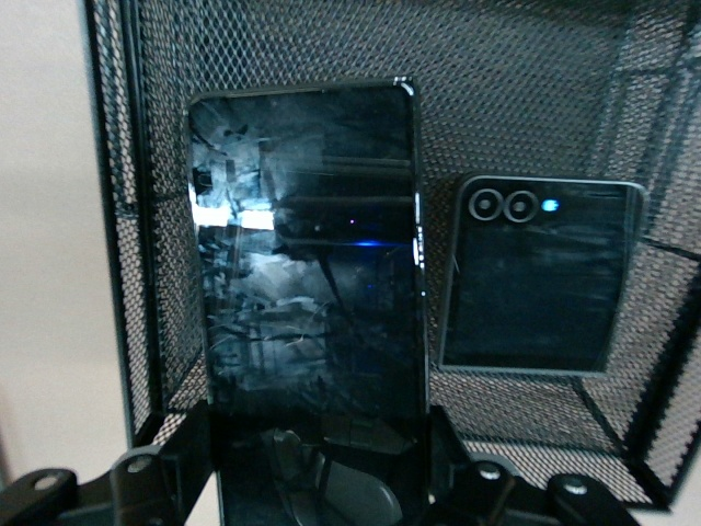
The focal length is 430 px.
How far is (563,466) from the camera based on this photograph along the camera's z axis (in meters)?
0.210

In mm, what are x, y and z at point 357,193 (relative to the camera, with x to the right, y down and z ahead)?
(1, -21, 127)

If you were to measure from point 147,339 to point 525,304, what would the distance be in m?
0.161

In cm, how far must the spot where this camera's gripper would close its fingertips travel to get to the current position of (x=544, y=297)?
9.8

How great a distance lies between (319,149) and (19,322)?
0.345 meters

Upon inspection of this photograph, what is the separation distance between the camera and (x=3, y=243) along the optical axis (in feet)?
1.038

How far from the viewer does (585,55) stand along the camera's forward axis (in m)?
0.265

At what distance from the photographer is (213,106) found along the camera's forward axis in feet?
0.415

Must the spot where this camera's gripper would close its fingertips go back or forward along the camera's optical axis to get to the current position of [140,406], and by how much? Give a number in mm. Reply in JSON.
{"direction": "forward", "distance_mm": 27}

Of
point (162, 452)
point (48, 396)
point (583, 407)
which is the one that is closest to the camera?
point (162, 452)

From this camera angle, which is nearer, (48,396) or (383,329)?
(383,329)

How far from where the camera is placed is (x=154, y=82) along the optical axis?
0.171 metres

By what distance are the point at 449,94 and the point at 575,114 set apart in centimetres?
8.3

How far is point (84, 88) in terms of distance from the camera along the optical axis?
0.916ft

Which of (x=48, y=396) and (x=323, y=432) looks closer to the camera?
(x=323, y=432)

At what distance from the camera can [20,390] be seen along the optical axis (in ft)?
1.182

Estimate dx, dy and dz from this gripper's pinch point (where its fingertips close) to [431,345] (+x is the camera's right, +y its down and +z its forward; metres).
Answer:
(0.043, -0.026, 0.012)

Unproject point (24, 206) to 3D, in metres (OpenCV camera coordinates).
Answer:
(-0.240, -0.042, 0.307)

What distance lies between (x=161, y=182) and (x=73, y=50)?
167mm

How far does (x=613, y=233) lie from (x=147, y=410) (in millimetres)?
212

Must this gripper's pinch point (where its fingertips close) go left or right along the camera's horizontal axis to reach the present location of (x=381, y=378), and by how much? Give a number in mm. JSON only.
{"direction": "right", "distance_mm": 20}

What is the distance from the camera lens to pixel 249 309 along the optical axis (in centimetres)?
13.4

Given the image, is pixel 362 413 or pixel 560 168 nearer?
pixel 362 413

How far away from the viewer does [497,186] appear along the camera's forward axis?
6.09 inches

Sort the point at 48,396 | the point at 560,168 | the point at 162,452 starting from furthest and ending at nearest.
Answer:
1. the point at 48,396
2. the point at 560,168
3. the point at 162,452

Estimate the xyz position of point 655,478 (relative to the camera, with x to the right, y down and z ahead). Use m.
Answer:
(0.141, 0.100, 0.196)

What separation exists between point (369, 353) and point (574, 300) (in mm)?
90
